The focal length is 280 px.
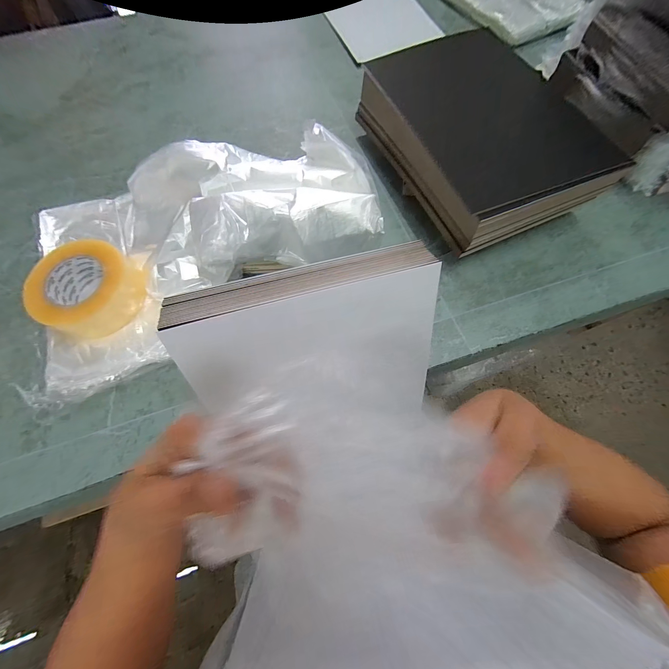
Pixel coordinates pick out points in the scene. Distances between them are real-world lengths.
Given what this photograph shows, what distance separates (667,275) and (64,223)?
0.985m

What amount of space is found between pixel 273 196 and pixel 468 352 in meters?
0.344

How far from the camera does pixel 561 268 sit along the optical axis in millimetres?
456

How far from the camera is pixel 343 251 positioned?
1.328ft

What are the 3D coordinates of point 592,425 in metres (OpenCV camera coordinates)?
(1.032, 0.362, 1.134)

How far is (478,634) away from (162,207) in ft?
1.933

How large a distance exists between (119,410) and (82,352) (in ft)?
0.313

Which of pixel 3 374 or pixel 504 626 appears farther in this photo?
pixel 3 374

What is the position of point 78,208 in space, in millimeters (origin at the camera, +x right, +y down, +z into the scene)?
(-444, -220, 494)

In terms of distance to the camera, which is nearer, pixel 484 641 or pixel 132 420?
pixel 484 641

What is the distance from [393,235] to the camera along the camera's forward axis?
0.496 metres

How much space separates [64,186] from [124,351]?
43.5 cm

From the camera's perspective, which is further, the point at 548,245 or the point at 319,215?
the point at 548,245

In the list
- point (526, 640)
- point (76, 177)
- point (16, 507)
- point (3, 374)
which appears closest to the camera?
point (526, 640)

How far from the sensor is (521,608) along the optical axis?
0.188 meters

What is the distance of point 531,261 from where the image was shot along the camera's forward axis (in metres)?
0.463

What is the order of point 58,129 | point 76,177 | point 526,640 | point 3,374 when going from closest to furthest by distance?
point 526,640
point 3,374
point 76,177
point 58,129

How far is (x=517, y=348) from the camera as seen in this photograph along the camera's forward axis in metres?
0.882

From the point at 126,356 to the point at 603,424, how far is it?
158.6 cm

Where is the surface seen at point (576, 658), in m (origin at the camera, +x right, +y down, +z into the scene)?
(0.133, 0.178, 0.156)

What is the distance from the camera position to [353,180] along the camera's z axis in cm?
39.7

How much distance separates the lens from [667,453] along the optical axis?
116.8 centimetres

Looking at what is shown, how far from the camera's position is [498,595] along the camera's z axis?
0.199 metres
